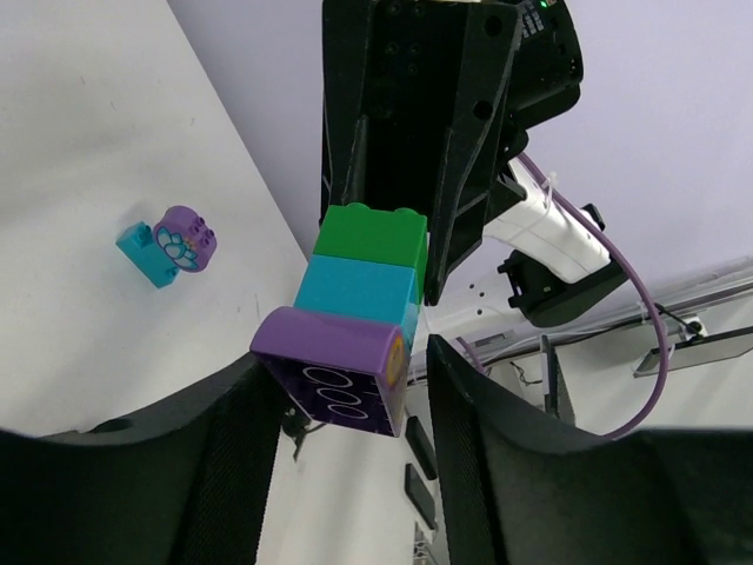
For the purple brick located at 184,236 to get to the green brick located at 359,232, it must be dragged across the image to the right.
toward the purple brick located at 184,236, the camera-relative depth direction for the green brick located at 359,232: farther
